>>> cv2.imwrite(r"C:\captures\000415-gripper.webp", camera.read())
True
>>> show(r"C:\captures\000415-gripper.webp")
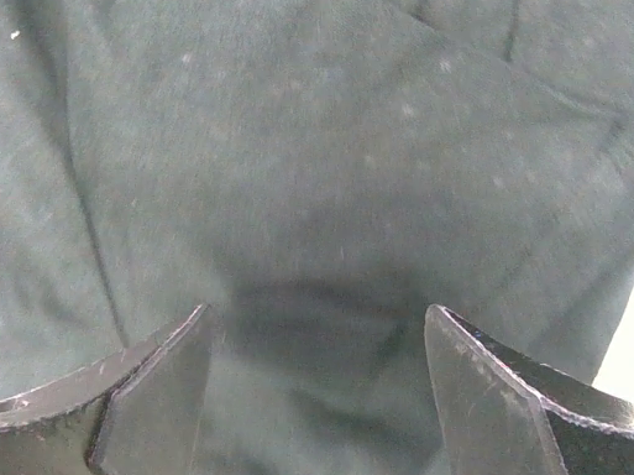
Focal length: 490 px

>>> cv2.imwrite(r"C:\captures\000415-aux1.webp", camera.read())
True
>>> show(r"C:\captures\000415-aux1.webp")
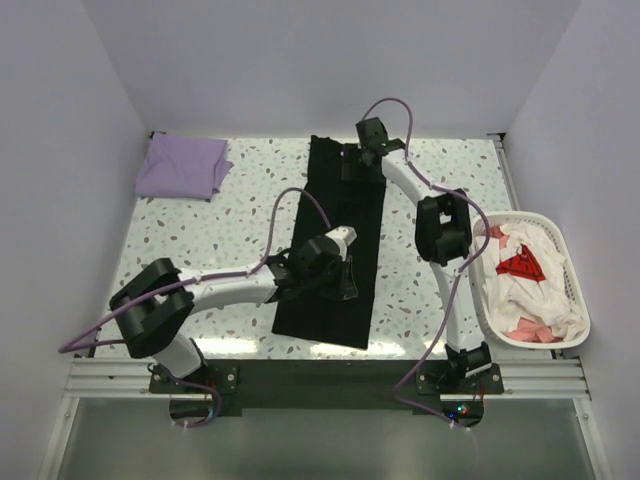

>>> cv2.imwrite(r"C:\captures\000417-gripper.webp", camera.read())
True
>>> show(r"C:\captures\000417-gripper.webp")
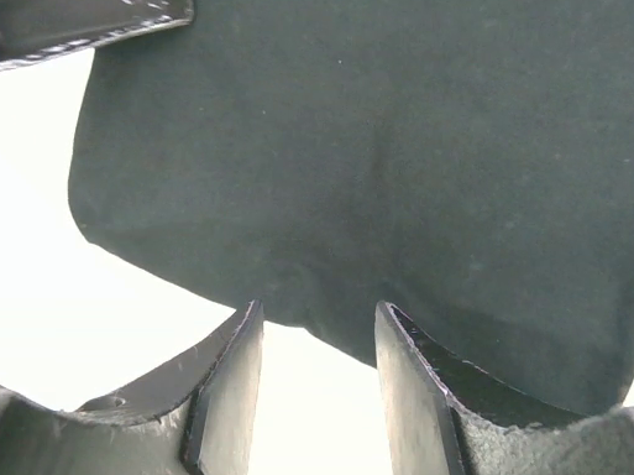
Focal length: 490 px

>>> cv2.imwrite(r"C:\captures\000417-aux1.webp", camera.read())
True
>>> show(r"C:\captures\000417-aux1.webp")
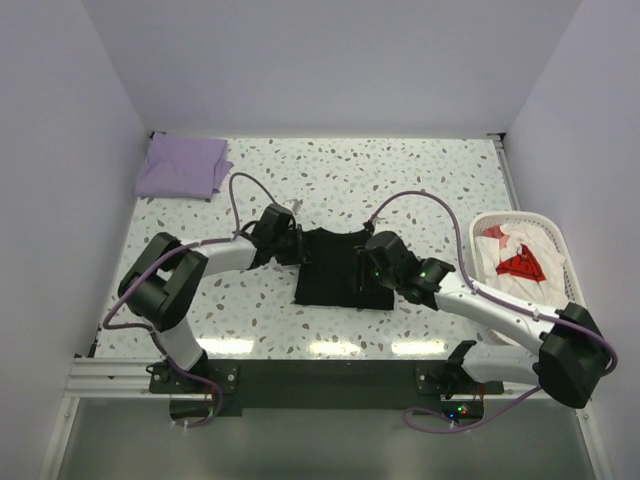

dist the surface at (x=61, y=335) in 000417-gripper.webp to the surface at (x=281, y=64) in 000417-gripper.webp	9 inches
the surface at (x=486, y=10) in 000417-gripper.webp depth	7 inches
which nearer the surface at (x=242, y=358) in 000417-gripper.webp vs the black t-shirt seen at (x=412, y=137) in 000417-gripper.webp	The surface at (x=242, y=358) in 000417-gripper.webp
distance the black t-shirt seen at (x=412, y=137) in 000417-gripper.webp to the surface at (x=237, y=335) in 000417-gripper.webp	4 inches
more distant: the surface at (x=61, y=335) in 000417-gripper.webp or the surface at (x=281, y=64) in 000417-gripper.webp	The surface at (x=61, y=335) in 000417-gripper.webp
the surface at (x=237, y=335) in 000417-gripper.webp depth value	4 inches
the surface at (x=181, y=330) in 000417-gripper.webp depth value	10 inches
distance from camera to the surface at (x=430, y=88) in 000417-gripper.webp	7 inches
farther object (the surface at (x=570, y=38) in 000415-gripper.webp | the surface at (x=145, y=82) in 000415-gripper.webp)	The surface at (x=145, y=82) in 000415-gripper.webp
